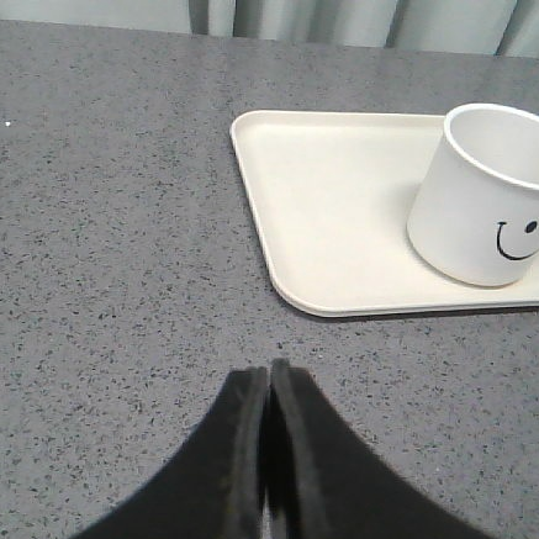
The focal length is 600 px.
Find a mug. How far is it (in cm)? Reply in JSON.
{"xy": [500, 196], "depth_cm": 34.4}
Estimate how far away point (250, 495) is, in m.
0.079
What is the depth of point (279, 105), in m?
0.537
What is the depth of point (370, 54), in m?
0.642
